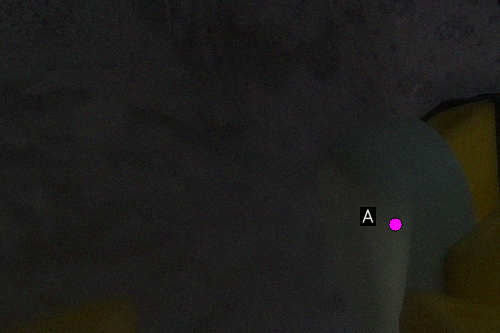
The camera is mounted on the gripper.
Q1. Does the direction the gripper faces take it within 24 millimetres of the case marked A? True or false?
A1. False.

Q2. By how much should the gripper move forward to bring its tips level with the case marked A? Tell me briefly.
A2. 5 millimetres in the pointing direction.

